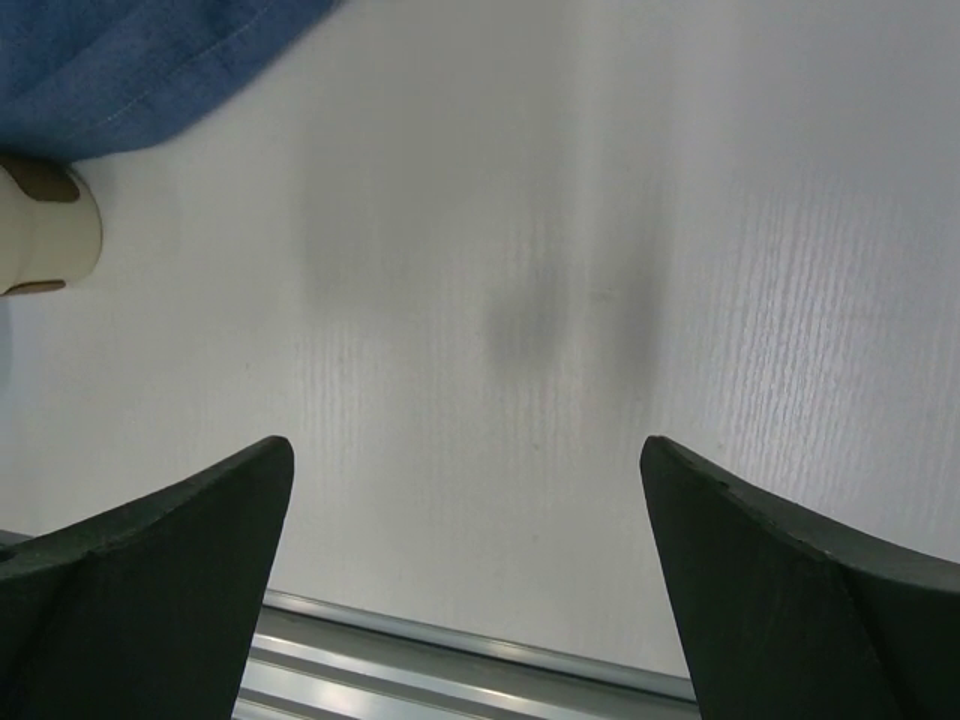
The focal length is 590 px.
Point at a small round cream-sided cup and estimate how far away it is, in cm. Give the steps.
Pixel: (42, 225)
Endpoints: (51, 162), (51, 290)
Apparent size = 290 - 162 = 128 px
Real size: about 6.2 cm
Depth = focal length * real size / apparent size = 590 * 6.2 / 128 = 28.6 cm
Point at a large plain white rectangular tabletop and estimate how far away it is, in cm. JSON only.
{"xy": [600, 225], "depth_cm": 23.3}
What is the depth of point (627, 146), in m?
0.224
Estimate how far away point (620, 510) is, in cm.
25.6
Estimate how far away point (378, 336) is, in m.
0.269
